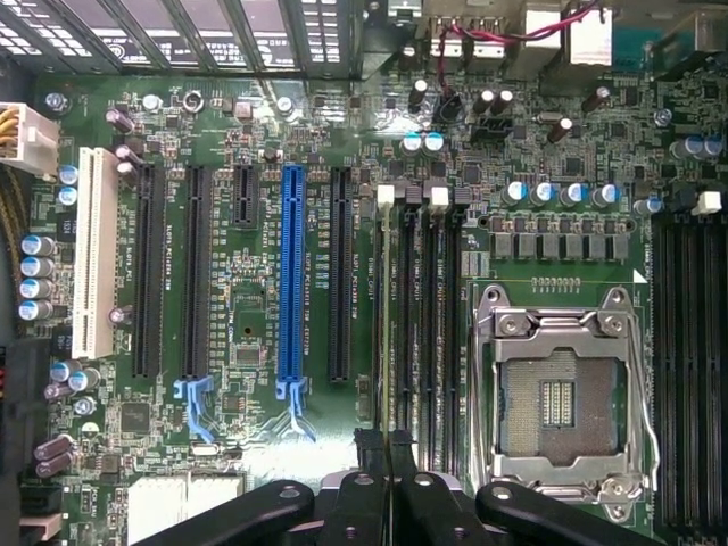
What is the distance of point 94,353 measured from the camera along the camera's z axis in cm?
17.7

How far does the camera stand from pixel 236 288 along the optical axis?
194 mm

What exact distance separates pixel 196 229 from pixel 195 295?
0.093 feet

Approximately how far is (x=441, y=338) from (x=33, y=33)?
200 mm

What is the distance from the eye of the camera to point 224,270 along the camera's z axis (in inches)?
7.64

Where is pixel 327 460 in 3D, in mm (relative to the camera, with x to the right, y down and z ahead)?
(-15, 78, 192)

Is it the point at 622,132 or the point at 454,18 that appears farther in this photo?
the point at 622,132

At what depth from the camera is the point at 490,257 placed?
0.647 ft

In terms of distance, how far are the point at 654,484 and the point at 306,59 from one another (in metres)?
0.233

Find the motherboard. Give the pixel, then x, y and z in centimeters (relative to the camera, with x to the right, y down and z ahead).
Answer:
(245, 307), at (-5.1, 1.3, 19.4)

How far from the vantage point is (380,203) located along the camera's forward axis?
179 millimetres

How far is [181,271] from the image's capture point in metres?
0.193

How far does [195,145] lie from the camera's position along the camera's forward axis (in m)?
0.196

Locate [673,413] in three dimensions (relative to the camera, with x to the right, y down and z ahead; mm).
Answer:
(137, 60, 195)

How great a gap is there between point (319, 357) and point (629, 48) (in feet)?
0.628

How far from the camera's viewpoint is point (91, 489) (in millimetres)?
189

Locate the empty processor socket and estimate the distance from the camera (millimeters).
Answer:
(557,393), 193 millimeters

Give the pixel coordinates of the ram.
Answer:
[386, 319]
